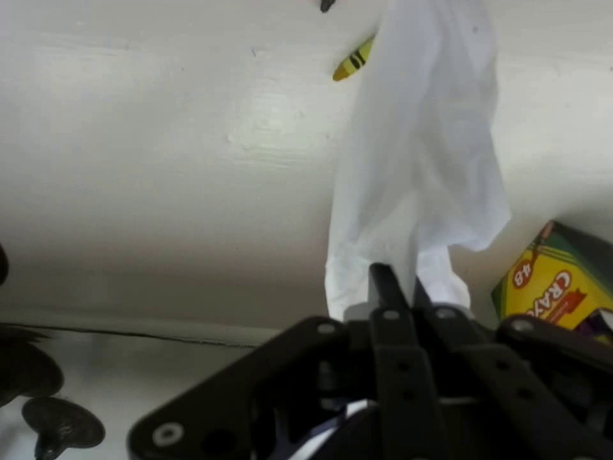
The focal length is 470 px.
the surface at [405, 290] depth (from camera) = 14.6 cm.
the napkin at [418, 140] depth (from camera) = 14.7 cm.
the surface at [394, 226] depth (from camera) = 15.5 cm.
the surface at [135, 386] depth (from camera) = 47.4 cm.
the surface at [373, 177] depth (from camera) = 15.2 cm.
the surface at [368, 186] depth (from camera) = 15.3 cm.
